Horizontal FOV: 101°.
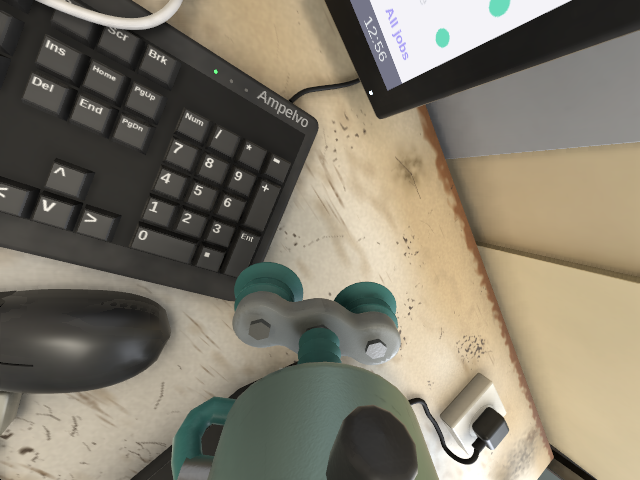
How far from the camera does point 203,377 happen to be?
0.711 ft

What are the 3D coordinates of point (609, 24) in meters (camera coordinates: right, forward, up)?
(0.079, 0.072, 0.059)

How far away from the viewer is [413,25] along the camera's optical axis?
0.373 ft

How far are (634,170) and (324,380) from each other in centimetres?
23.8

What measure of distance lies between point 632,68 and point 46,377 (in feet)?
1.164

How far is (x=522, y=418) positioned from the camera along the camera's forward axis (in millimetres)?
457

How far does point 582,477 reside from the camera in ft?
1.775

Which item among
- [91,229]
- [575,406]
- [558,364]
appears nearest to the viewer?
[91,229]

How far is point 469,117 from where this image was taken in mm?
228

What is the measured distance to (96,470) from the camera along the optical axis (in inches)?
7.81

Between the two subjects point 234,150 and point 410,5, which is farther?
point 234,150

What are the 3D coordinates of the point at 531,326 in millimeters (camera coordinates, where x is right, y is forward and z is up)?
(270, 337, -110)

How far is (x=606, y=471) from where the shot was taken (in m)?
0.420

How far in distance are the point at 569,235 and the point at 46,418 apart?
423 millimetres

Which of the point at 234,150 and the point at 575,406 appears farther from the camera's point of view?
the point at 575,406

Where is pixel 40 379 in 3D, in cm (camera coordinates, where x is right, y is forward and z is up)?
(-15.2, 14.4, -7.6)

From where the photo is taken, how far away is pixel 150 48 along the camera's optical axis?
145mm

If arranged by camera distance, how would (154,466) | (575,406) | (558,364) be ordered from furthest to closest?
(575,406) > (558,364) > (154,466)

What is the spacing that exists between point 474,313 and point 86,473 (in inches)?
16.12

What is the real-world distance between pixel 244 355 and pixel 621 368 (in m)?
0.372

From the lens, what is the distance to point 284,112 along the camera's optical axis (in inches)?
7.35

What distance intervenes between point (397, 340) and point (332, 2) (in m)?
0.173

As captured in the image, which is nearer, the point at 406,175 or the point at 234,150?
the point at 234,150
